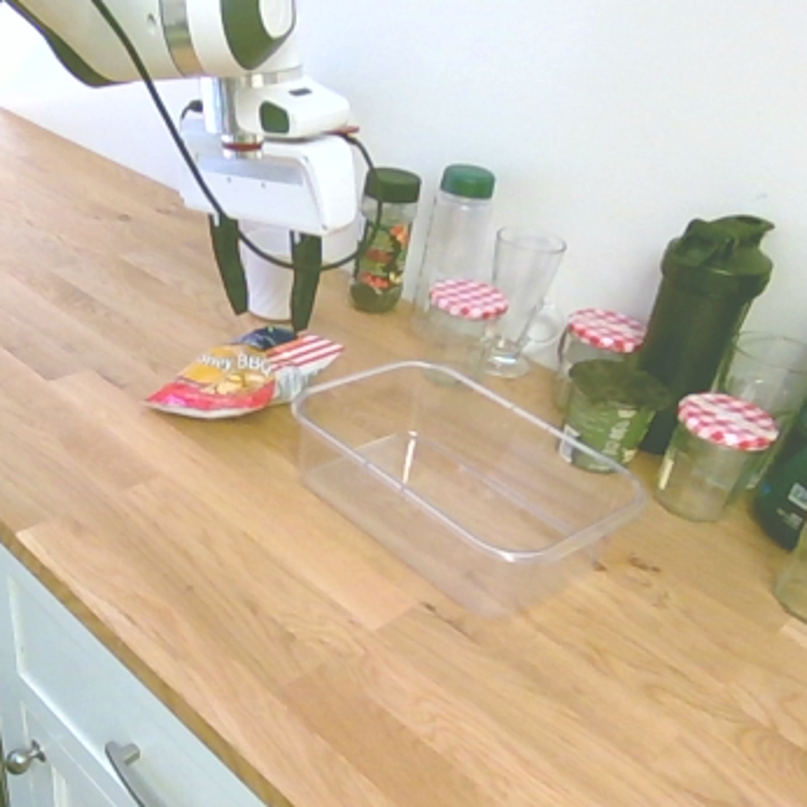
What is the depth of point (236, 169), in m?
0.81
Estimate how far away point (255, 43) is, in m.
0.65
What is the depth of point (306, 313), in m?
0.84
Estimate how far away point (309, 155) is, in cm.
72.8
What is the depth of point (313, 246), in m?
0.81
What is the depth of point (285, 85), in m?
0.74
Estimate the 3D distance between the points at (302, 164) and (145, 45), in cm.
15.4
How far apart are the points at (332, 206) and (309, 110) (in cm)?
7.5
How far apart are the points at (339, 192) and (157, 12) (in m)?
0.20
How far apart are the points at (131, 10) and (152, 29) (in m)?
0.02
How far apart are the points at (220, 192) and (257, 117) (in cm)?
10.6
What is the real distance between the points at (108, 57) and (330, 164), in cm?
18.8
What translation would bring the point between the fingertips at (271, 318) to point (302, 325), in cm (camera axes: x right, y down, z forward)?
2.9, 1.5, -3.5
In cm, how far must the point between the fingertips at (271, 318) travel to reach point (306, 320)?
4.8
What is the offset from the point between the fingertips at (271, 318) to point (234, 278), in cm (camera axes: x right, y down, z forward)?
-3.7, -3.9, 0.2
